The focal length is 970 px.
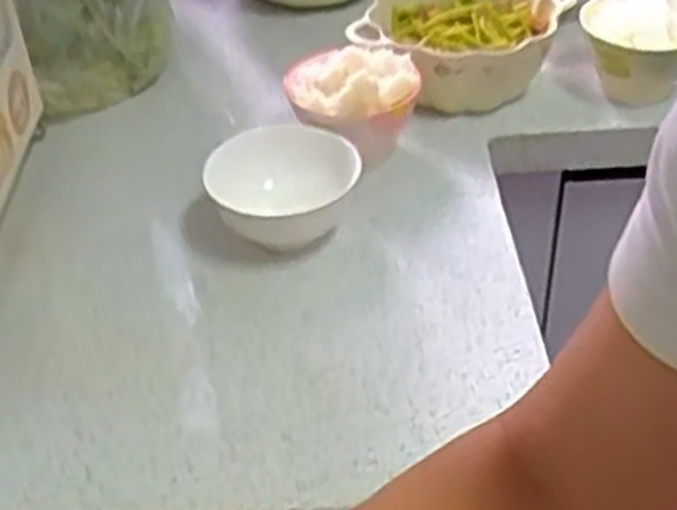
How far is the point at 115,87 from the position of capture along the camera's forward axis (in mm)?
1001

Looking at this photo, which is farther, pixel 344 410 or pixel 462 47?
pixel 462 47

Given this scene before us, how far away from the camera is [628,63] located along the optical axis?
35.74 inches

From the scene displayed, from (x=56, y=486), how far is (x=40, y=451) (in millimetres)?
49

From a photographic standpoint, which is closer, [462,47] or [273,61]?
[462,47]

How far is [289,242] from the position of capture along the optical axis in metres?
0.789

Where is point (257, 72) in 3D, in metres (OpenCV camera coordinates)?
(-0.089, -0.201, 1.062)

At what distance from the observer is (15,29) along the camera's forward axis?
2.924 ft

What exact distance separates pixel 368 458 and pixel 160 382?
0.170 m

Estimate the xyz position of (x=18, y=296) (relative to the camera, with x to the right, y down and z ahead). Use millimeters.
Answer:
(-264, 34, 800)

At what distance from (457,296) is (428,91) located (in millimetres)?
246

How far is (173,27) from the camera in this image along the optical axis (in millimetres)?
1057

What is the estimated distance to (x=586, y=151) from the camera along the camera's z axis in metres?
0.955

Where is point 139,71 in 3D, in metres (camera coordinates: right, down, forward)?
(-0.210, -0.194, 1.016)

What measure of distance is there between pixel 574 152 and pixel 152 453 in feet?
1.701

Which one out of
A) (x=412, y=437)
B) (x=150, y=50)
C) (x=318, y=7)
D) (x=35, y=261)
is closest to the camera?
(x=412, y=437)

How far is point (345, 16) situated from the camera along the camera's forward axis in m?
1.154

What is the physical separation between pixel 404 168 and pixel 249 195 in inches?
6.16

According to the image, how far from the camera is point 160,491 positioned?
2.086 ft

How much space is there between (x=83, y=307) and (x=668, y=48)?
1.903 ft

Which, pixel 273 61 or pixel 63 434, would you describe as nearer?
pixel 63 434

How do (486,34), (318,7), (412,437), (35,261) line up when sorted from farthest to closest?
1. (318,7)
2. (486,34)
3. (35,261)
4. (412,437)

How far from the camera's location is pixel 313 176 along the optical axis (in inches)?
32.75
